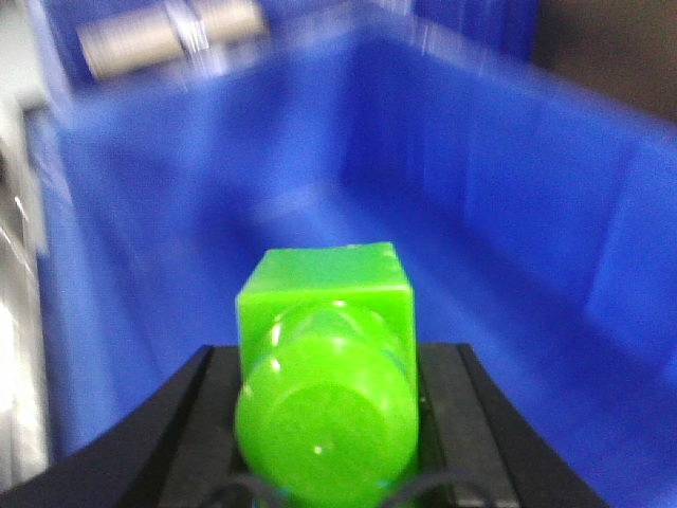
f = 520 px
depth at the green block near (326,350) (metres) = 0.084
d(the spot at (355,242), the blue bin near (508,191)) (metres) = 0.143
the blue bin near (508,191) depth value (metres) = 0.416
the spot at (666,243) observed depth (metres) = 0.310
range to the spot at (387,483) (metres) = 0.085
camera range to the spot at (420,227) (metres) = 0.489
